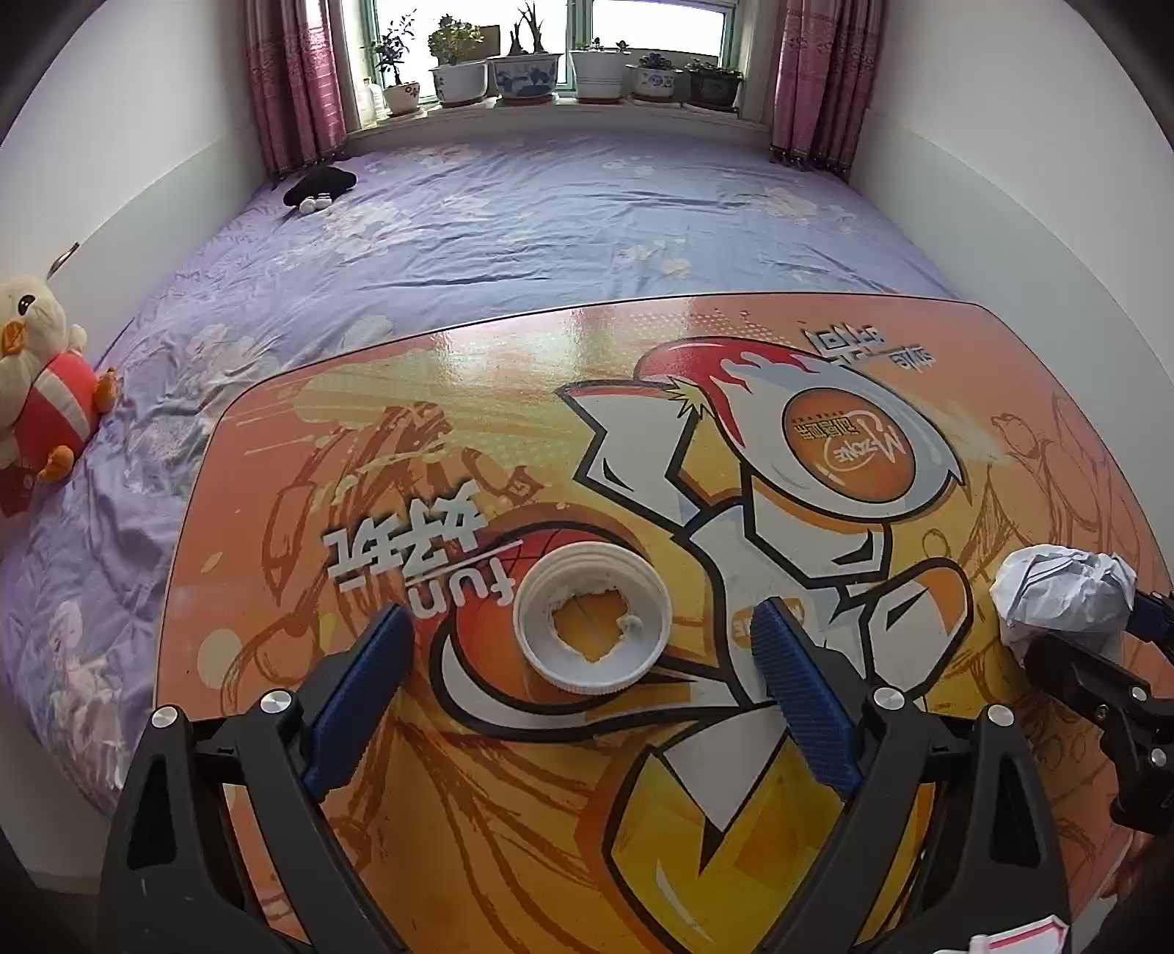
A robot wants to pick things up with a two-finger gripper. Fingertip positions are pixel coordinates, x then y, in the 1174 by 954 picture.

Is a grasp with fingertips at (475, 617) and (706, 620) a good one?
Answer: Yes

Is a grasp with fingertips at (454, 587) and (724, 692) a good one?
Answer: Yes

